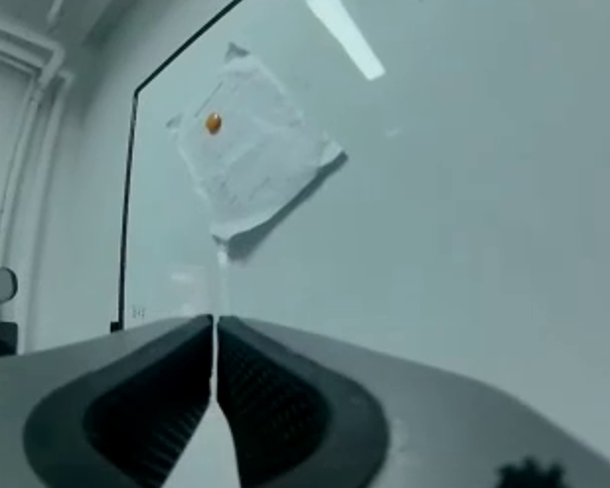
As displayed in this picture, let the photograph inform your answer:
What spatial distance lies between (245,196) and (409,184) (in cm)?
20.6

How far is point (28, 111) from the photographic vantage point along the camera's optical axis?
137.9 centimetres

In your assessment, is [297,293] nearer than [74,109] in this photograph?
Yes

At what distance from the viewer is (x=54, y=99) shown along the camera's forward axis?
158.6 cm

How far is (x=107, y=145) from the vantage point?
4.669ft

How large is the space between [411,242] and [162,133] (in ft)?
1.621

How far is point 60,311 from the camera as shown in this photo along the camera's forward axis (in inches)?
58.38

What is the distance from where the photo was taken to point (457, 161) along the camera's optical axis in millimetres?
269

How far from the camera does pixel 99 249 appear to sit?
1.305 metres

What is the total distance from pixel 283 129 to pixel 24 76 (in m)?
2.518

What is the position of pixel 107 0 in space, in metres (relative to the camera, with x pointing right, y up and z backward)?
(-1.449, 1.846, -1.442)

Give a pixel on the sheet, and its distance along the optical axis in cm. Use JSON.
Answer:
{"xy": [253, 149], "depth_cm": 39.1}

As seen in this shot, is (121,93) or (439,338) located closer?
(439,338)

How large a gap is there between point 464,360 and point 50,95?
107.55 inches

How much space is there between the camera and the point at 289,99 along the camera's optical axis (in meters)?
0.366

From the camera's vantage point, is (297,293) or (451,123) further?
(297,293)

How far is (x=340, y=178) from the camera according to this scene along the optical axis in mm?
327

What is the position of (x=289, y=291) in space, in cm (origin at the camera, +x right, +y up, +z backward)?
(-1.7, -5.4, -34.9)
